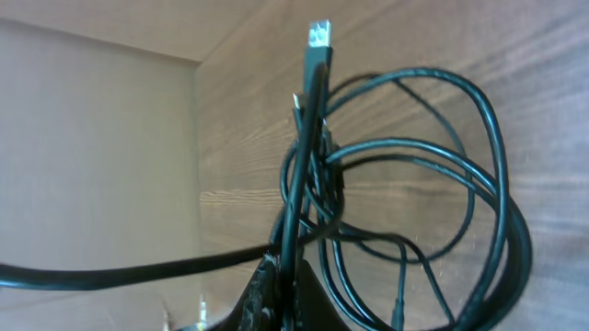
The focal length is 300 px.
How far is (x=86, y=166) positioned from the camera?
2.464 feet

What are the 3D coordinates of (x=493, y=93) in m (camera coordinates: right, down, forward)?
(0.184, -0.064, 0.269)

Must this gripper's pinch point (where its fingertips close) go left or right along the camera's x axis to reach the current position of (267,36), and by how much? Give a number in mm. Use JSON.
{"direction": "left", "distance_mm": 47}

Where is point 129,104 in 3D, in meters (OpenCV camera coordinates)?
(-0.450, -0.166, 0.823)

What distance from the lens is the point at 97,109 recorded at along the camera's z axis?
0.77 m

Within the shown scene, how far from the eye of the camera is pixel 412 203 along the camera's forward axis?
0.33m

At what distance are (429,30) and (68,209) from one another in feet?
2.76

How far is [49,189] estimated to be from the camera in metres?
0.70

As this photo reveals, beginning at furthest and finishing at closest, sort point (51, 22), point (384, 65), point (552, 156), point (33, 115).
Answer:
point (33, 115), point (51, 22), point (384, 65), point (552, 156)

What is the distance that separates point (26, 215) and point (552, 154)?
3.070ft

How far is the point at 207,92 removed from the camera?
2.729 ft

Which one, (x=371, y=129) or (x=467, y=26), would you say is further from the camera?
(x=371, y=129)

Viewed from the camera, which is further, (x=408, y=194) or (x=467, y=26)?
(x=408, y=194)

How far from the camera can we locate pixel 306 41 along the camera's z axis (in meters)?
0.48

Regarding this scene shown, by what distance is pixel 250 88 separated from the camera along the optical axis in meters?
0.64

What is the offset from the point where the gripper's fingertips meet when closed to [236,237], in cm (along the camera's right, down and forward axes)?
(-12.9, 13.6, 60.0)

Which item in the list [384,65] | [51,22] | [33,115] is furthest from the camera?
[33,115]

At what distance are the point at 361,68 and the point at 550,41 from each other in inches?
7.71

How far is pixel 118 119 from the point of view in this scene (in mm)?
803

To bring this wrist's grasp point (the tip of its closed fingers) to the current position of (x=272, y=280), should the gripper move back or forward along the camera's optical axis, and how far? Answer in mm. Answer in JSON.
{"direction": "back", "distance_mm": 18}

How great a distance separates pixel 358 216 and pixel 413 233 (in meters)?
0.08

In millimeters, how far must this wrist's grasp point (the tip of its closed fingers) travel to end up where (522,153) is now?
255

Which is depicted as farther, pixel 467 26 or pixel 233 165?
pixel 233 165

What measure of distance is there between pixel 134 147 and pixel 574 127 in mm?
884

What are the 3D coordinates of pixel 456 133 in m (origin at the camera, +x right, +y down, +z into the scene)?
(0.164, -0.030, 0.296)

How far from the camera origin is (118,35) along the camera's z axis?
71.3 centimetres

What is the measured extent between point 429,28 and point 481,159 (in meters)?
0.15
